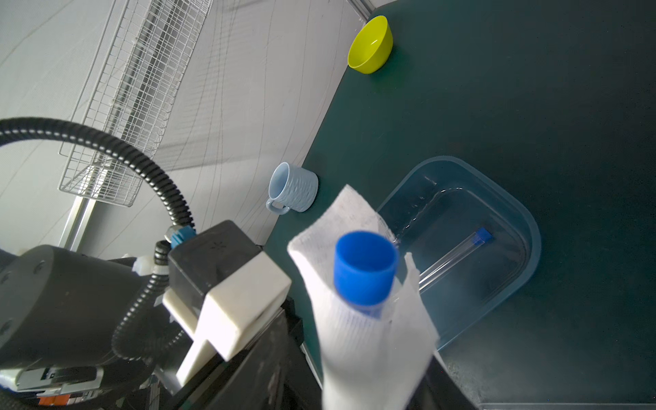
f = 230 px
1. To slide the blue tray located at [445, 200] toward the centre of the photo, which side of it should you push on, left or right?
right
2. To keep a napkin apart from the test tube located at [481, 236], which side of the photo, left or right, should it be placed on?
left
